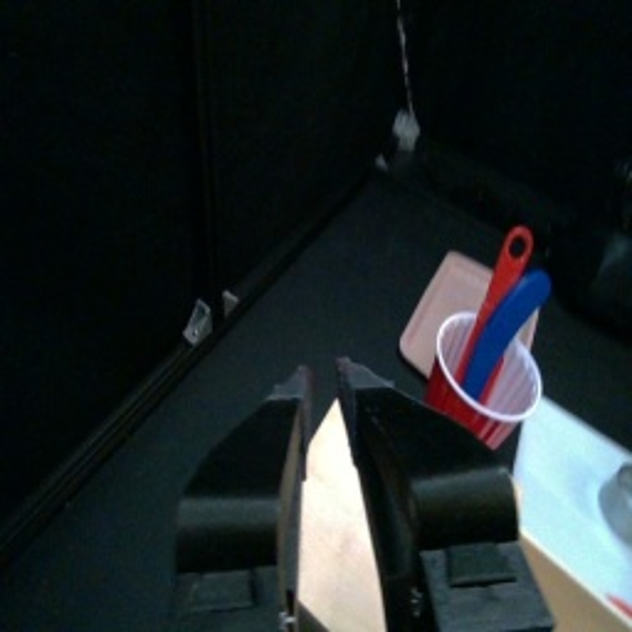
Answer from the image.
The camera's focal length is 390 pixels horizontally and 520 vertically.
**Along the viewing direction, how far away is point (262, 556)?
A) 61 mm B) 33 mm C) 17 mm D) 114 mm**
A

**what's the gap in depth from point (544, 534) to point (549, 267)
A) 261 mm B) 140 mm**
A

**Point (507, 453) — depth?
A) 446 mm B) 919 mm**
A

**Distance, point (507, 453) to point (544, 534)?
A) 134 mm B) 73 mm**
B

